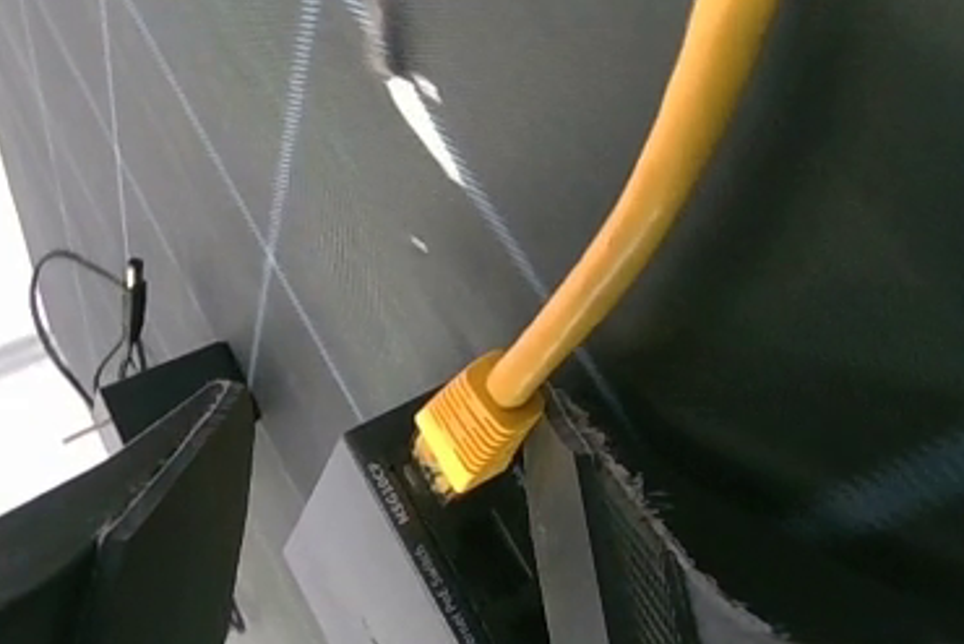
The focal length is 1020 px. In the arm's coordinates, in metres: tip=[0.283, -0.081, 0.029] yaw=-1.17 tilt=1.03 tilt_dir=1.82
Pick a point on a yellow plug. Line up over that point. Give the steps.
Yellow plug: at (478, 428)
Where the gripper would land: (423, 390)
Error right in the image ~ 0.012 m
Error up in the image ~ 0.003 m
Image right, in the arm's axes = (cos(yaw), sin(yaw)) = (cos(-1.17), sin(-1.17)) = (0.390, -0.921)
Image up, in the arm's axes = (-sin(yaw), cos(yaw)) = (0.921, 0.390)
Move = error right * image right + error up * image up = 0.012 * (0.390, -0.921) + 0.003 * (0.921, 0.390) = (0.007, -0.010) m
New position = tip + move = (0.283, -0.081) + (0.007, -0.010) = (0.290, -0.091) m
Length of the move = sqrt(0.007**2 + (-0.010)**2) = 0.012 m
Lined up already (within 0.02 m)? 0.012 < 0.02, so yes
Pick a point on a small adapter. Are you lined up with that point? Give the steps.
Small adapter: at (136, 293)
Where the gripper would land: (423, 390)
Error right in the image ~ -0.177 m
Error up in the image ~ -0.121 m (measured in the arm's xy plane; from this camera angle, the point appears above the landing spot)
Image right, in the arm's axes = (cos(yaw), sin(yaw)) = (cos(-1.17), sin(-1.17)) = (0.390, -0.921)
Image up, in the arm's axes = (-sin(yaw), cos(yaw)) = (0.921, 0.390)
Move = error right * image right + error up * image up = -0.177 * (0.390, -0.921) + (-0.121) * (0.921, 0.390) = (-0.180, 0.116) m
New position = tip + move = (0.283, -0.081) + (-0.180, 0.116) = (0.103, 0.035) m
Length of the move = sqrt((-0.180)**2 + 0.116**2) = 0.214 m
Lined up (within 0.02 m)? 0.214 >= 0.02, so no
